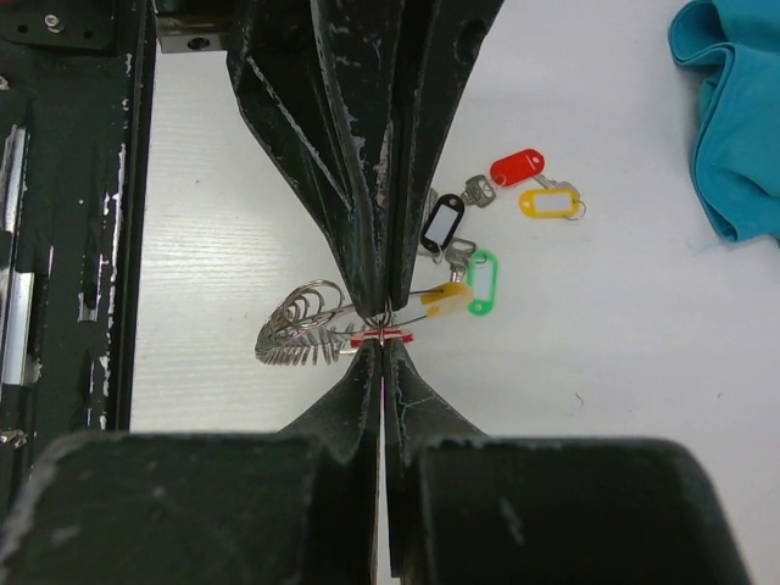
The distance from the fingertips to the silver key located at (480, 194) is 9.4 inches.
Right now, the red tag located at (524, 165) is 10.7 inches from the gripper tips.
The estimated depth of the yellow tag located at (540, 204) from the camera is 14.5 inches.
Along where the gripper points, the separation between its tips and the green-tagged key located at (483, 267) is 6.1 inches.
